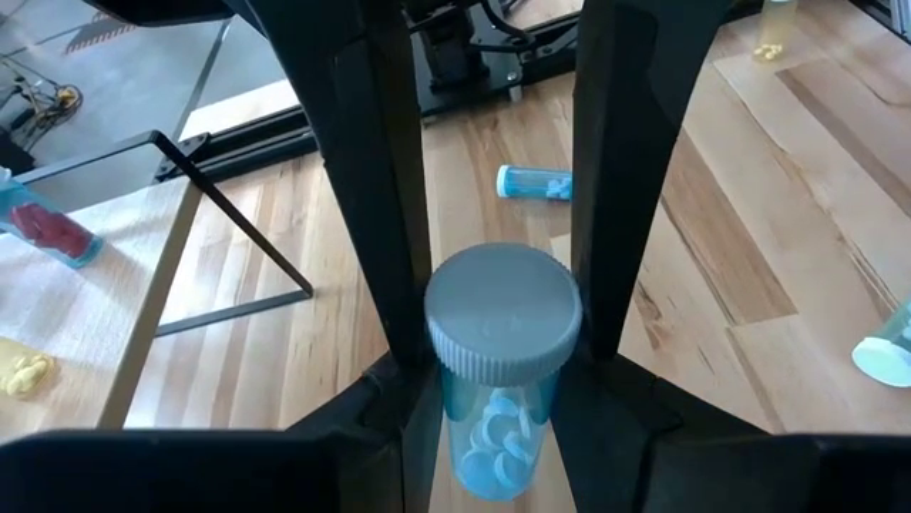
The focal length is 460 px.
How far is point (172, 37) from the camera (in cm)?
340.7
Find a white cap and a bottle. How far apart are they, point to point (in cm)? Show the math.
White cap: pixel (501, 299), depth ≈ 8.1 cm
Bottle: pixel (33, 220), depth ≈ 23.9 cm
Offset across the image ≈ 23.2 cm
Depth offset = 23.9 - 8.1 = 15.8 cm
Total distance = √(offset across the image² + depth offset²) = √(23.2² + 15.8²) = 28.1 cm
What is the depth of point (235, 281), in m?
0.437
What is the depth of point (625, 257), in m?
0.079
